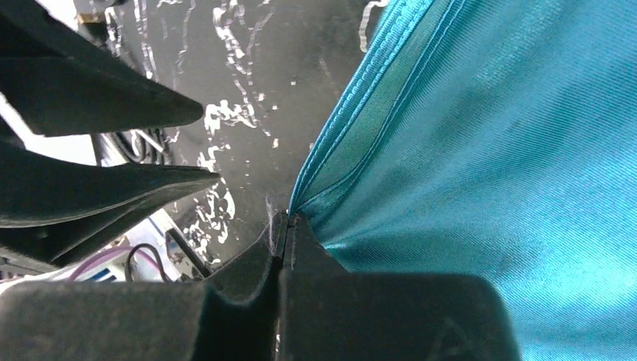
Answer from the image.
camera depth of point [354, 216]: 17 centimeters
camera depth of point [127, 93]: 15 centimeters
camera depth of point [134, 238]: 58 centimeters
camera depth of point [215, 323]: 4 centimeters
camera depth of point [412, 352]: 3 centimeters
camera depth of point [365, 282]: 3 centimeters
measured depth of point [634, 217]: 11 centimeters
